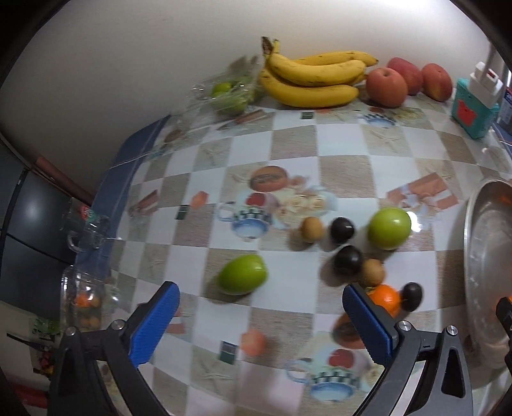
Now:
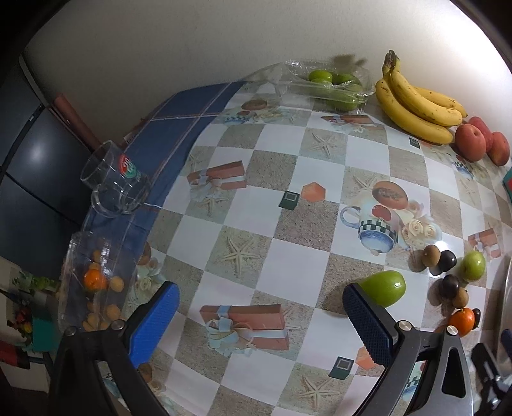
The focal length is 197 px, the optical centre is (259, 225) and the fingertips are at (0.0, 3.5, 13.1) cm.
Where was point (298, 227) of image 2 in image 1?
[187, 232]
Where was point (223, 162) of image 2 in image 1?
[147, 193]
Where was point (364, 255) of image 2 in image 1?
[237, 244]
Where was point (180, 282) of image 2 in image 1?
[126, 290]
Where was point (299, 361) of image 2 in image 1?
[194, 344]
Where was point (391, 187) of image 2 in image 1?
[269, 171]
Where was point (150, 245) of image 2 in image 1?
[111, 268]
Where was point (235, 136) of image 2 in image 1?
[153, 170]
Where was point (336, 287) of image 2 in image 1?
[214, 277]
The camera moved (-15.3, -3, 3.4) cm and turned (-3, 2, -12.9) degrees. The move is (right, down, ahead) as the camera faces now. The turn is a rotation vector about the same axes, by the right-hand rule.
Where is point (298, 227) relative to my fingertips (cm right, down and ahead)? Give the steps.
Match in image 1: (187, 232)
Lens distortion: small
Without the rotation = (187, 232) rotated by (3, -2, 12.9) degrees = (180, 205)
Shift in x = 180 − 298 = -118 px
Pixels from centre = 180 − 259 = -79 px
Depth = (focal length × move right − pixels from centre × move ahead) ÷ shift = (197 × (-15.3) − (-79) × 3.4) ÷ (-118) = (-3014.1 − (-268.6)) ÷ (-118) = -2745.5 ÷ (-118) = 23.3 cm
Right of the camera = (x − centre x) × depth ÷ focal length = (298 − 259) × 23.3 ÷ 197 = 4.6 cm
Down from the camera = (y − centre y) × depth ÷ focal length = (227 − 225) × 23.3 ÷ 197 = 0.2 cm
Offset = (right, down, depth) − fingertips = (4.6, 0.2, 23.3) − (0.0, 3.5, 13.1) = (4.6, -3.3, 10.2) cm
If I closed now, would that point be between the fingertips? no
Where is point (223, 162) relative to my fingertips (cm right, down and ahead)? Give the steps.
Match in image 1: (147, 193)
Lens distortion: too large to triangulate
Depth ≈ 28.6 cm
Right of the camera ≈ -5.4 cm
Down from the camera ≈ -9.7 cm
Offset = (right, down, depth) − fingertips = (-5.4, -9.7, 28.6) − (0.0, 3.5, 13.1) = (-5.4, -13.2, 15.5) cm
If I closed now, would that point be between the fingertips? no
